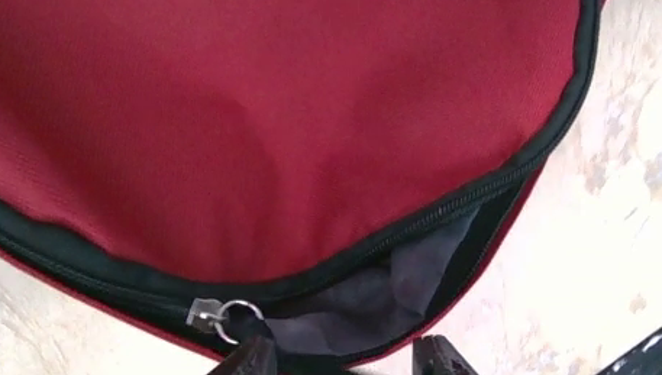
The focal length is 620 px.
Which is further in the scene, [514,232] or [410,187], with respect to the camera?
[514,232]

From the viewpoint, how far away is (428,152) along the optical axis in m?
0.232

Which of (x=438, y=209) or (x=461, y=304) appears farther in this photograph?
(x=461, y=304)

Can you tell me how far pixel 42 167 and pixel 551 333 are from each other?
265mm

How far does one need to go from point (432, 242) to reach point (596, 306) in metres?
0.161

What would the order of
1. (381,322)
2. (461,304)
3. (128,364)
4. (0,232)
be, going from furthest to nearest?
(461,304) → (128,364) → (381,322) → (0,232)

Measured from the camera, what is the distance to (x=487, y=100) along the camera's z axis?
0.228 m

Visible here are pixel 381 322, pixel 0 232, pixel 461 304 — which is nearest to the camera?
pixel 0 232

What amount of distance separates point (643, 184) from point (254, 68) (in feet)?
0.743

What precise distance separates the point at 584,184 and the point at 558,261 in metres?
0.043

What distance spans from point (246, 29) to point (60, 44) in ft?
0.225

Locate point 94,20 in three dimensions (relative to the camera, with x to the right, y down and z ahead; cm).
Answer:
(-7.5, -5.3, 21.2)

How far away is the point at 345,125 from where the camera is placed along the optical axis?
24.8 centimetres

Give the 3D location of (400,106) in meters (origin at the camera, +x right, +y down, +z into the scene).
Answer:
(0.027, -0.031, 0.241)

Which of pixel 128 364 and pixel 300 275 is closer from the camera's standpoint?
pixel 300 275

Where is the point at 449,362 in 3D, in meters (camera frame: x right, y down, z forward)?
(0.023, 0.034, 0.118)

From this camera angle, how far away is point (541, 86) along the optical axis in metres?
0.227

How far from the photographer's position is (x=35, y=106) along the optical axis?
0.182 m

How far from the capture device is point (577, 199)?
32.3 cm

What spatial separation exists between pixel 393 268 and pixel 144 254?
0.092 metres

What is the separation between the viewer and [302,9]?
248mm

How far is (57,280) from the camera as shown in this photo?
160mm

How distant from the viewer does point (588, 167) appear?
32.4cm
